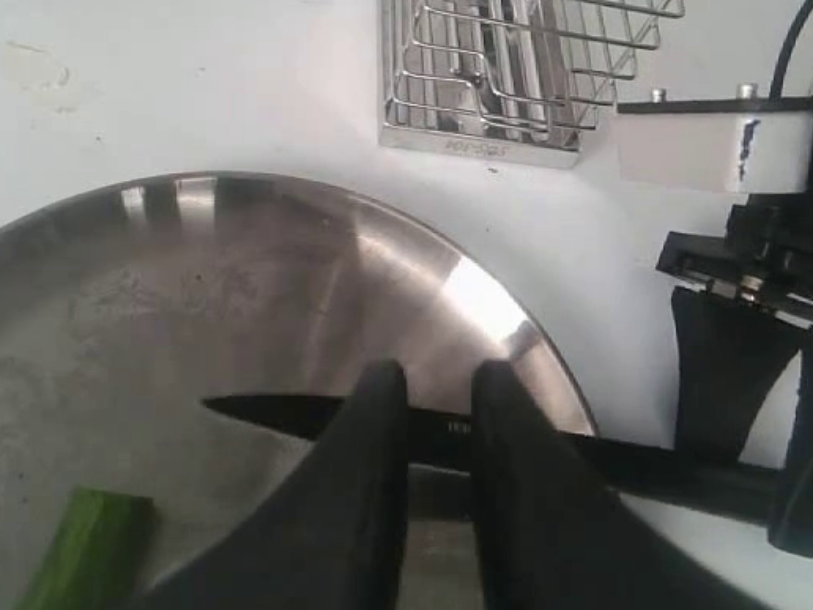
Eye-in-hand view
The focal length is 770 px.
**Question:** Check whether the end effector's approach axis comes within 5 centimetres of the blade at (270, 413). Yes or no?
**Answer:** no

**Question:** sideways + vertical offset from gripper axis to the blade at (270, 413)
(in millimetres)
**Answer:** 59 to the left, then 93 down

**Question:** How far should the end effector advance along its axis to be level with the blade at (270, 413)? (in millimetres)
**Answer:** 133

